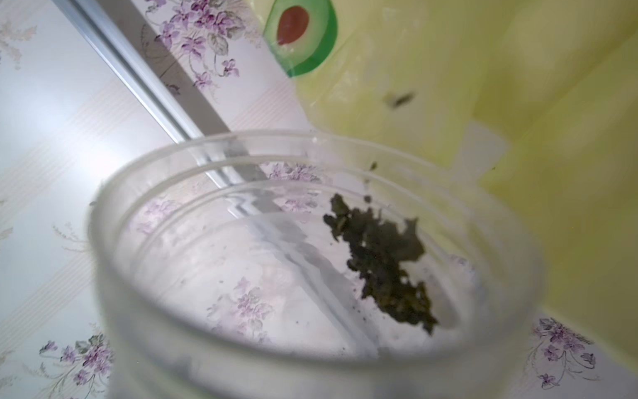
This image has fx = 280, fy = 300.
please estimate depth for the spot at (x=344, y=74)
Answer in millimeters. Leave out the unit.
156
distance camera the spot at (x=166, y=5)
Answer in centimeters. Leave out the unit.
30.6
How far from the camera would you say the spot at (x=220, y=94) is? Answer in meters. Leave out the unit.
0.347
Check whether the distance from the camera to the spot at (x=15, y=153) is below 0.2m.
No.
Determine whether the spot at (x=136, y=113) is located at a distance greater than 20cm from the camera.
Yes.
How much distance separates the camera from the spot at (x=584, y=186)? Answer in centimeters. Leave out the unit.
11.3
